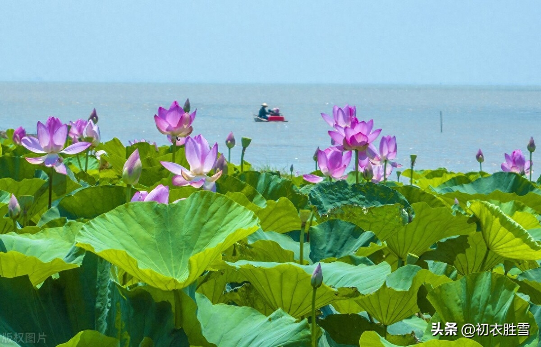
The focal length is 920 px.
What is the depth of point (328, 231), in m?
2.923
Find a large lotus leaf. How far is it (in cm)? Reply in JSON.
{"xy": [168, 236], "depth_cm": 242.8}
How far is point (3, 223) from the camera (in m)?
3.075
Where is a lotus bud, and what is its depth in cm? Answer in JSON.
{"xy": [132, 168], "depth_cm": 282.1}
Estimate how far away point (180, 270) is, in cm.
235.7
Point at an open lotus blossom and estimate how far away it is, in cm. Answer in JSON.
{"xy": [52, 144], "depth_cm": 339.9}
